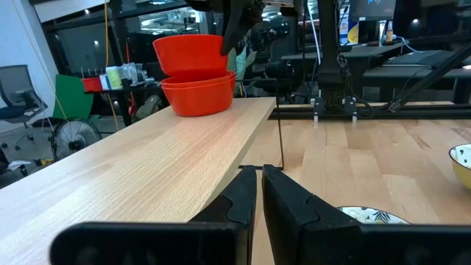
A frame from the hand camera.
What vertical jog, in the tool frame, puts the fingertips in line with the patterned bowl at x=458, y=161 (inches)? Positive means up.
-4.4
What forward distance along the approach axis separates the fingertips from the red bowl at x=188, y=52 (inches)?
10.7
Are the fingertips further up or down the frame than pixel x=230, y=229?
up
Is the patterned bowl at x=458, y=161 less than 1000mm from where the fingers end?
yes
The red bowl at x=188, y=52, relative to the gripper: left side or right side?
left
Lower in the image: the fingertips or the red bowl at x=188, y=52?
the fingertips
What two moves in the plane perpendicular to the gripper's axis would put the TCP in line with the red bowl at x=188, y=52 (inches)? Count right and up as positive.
-3.3, 2.0
